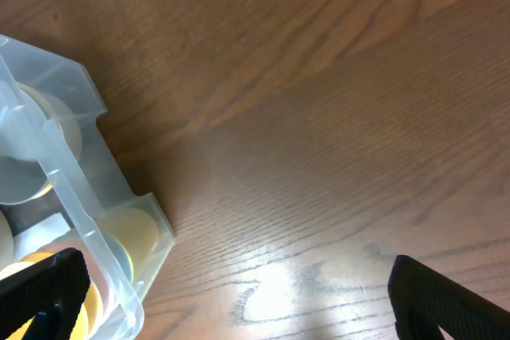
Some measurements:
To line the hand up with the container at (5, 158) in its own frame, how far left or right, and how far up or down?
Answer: left by 9.9 in / down by 2.7 in
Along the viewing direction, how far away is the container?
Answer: 13.6 in
